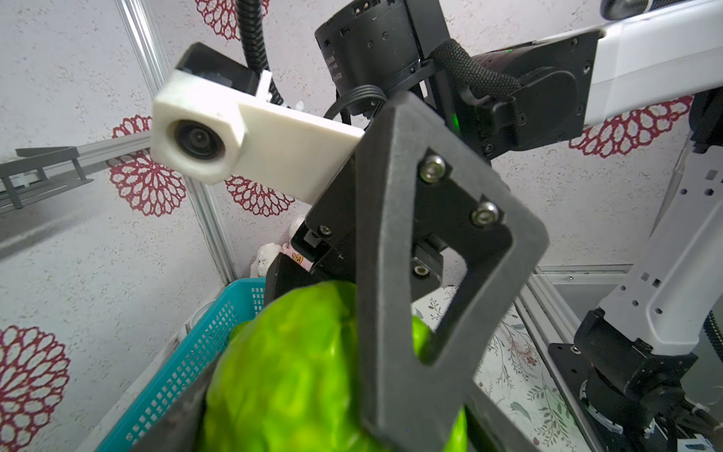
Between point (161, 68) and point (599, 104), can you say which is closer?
point (599, 104)

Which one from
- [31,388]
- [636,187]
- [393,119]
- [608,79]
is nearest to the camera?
[393,119]

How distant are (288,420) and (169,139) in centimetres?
8.9

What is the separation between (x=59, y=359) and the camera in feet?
1.23

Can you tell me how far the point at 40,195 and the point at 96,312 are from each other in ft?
0.79

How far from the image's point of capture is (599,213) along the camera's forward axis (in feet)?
2.01

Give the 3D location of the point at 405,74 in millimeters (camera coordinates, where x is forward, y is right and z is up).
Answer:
(154, 24, 81)

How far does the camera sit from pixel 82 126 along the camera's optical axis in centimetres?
41.1

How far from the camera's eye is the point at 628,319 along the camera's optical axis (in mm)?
344

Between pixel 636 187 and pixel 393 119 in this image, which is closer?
pixel 393 119

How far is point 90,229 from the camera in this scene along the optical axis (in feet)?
1.39

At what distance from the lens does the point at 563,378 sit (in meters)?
0.45

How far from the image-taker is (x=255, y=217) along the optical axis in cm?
68.8

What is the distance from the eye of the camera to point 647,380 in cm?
33.8

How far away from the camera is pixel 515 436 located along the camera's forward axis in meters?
0.07

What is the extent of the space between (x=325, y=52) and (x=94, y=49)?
0.56m

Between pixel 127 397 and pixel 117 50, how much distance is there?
0.62 m

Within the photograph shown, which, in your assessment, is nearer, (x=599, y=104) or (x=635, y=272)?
(x=599, y=104)

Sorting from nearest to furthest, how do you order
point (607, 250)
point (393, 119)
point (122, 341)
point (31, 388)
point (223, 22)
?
point (393, 119)
point (31, 388)
point (122, 341)
point (223, 22)
point (607, 250)

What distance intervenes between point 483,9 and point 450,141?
21.41 inches

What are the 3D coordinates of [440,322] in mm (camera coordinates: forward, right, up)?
(78, 22, -25)

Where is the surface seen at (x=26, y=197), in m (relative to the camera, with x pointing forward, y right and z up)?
(0.269, -0.382, 0.031)

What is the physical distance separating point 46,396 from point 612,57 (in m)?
0.72
